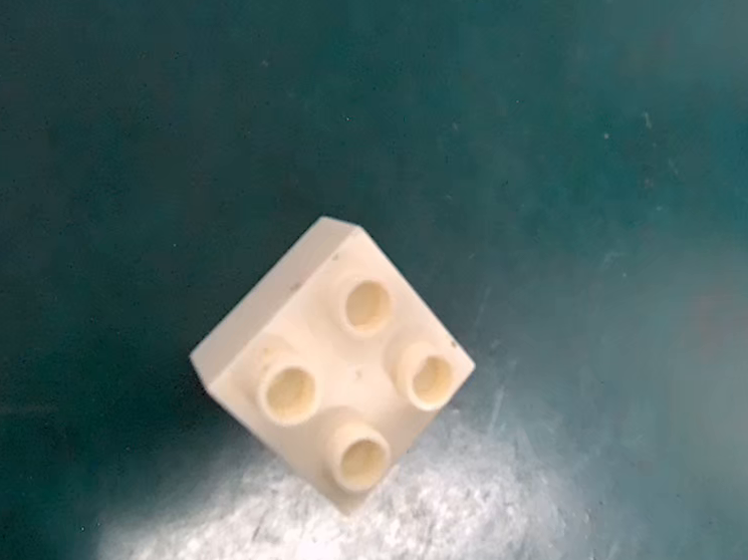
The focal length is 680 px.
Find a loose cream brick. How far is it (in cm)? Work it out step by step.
Pixel: (332, 363)
Opposite edges: (262, 442), (410, 287)
Size in pixels = √((410 − 262)² + (442 − 287)²) = 214 px
Actual size ≈ 3.0 cm
Distance = focal length × actual size ÷ size in pixels = 680 × 3.0 ÷ 214 = 9.5 cm
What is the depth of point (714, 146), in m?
0.155
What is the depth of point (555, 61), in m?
0.133
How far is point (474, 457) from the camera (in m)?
0.138
